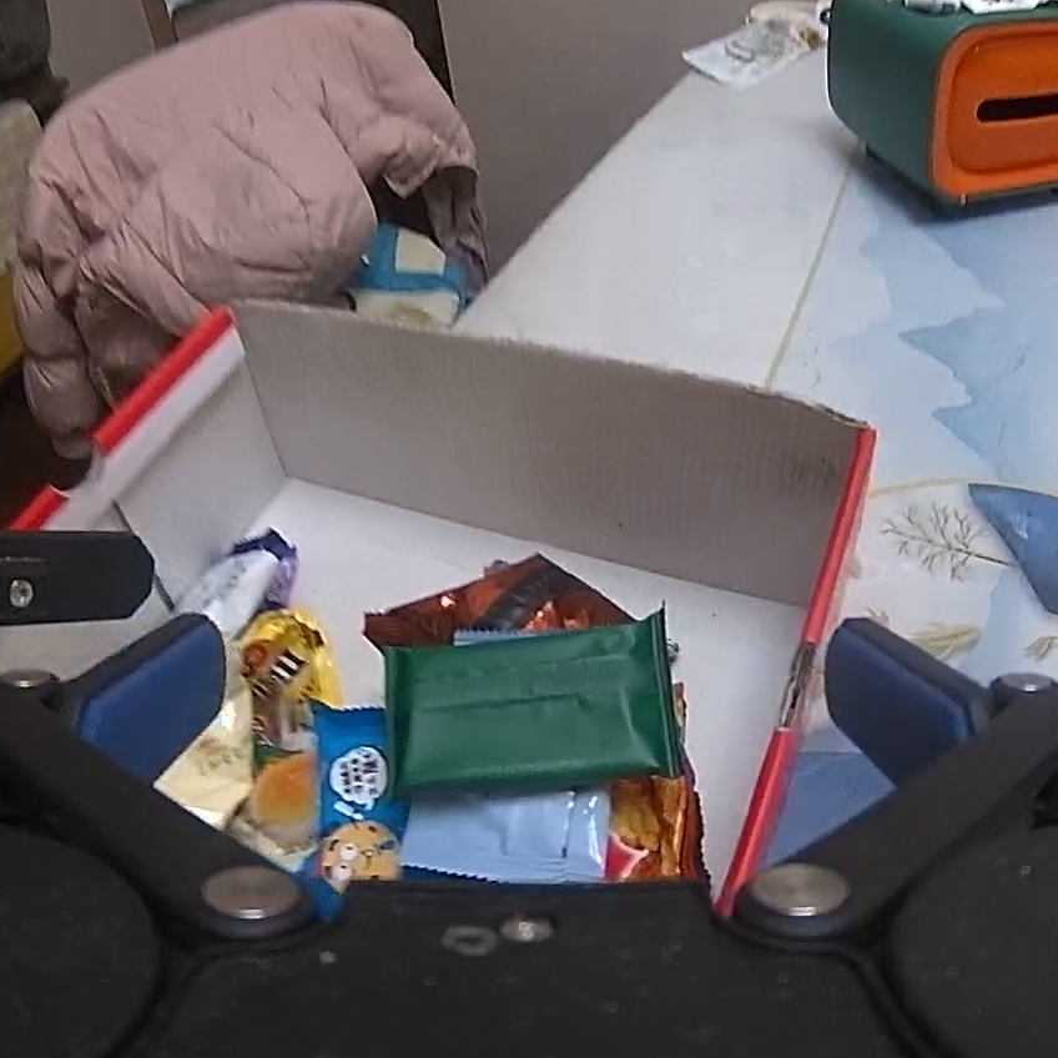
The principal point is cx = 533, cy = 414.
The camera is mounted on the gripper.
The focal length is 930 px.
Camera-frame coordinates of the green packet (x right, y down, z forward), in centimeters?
(0.6, 8.4, 24.8)
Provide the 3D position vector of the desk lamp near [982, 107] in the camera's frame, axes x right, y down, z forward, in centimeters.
(29.2, -19.3, 52.8)
